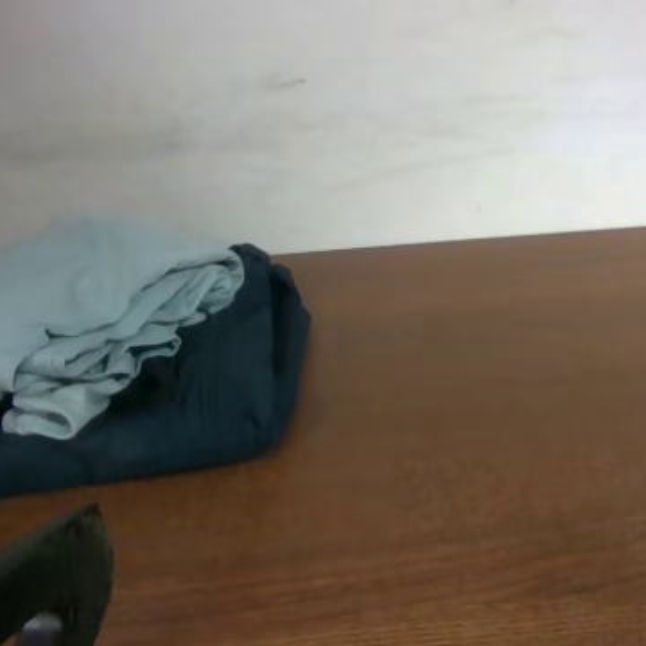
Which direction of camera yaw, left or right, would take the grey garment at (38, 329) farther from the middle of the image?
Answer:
Right.
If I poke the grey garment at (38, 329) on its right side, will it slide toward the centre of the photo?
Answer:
No.
